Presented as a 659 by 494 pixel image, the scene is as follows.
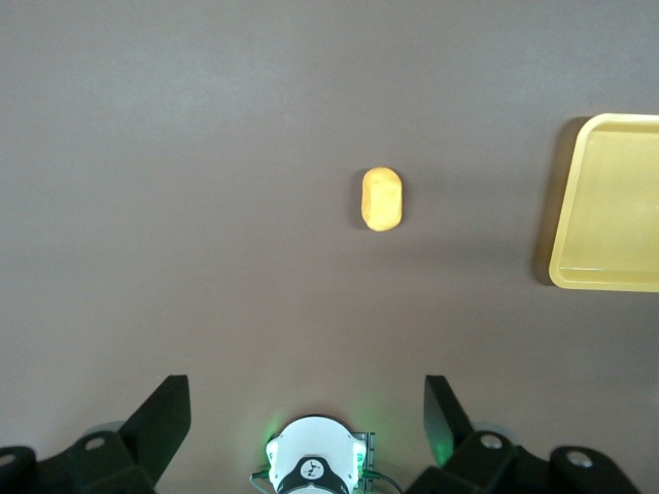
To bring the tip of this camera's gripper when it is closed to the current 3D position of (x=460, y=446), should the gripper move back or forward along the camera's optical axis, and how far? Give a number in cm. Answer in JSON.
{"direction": "back", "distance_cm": 5.7}

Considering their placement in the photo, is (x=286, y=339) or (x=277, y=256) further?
(x=286, y=339)

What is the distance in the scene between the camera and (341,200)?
2.026 ft

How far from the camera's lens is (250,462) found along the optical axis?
778mm

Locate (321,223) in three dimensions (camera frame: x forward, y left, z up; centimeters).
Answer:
(63.0, 1.7, 4.3)

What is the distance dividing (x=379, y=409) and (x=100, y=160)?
2.067 feet

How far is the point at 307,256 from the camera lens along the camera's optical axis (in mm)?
646

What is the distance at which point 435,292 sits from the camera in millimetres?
657

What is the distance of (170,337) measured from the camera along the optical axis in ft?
2.294

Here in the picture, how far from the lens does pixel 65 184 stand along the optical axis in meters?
0.624

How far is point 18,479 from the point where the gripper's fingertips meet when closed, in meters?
0.095

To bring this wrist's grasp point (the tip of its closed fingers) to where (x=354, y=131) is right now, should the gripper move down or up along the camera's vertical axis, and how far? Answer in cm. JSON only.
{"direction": "up", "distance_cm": 23.9}

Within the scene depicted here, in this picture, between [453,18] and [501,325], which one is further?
[501,325]

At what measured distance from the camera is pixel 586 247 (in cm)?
62.5

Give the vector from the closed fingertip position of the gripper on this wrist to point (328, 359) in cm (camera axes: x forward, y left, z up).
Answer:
(53.8, -0.4, -12.9)

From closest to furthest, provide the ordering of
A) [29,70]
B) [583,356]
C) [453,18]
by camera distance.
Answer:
[453,18] → [29,70] → [583,356]

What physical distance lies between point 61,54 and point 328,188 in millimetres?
428

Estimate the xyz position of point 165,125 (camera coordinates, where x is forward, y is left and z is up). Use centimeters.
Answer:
(59.1, 24.9, 18.8)

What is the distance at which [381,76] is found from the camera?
56.2 cm

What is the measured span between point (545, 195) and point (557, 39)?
0.214m

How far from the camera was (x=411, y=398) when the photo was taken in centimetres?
72.1

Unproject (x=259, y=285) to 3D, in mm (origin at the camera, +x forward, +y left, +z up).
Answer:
(664, 120, -57)

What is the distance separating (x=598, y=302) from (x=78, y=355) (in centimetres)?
90.8

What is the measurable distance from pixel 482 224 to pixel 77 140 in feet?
2.083

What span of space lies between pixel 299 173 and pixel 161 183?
21.7 cm

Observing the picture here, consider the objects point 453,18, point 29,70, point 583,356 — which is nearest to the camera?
point 453,18

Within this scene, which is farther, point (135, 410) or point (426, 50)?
point (135, 410)
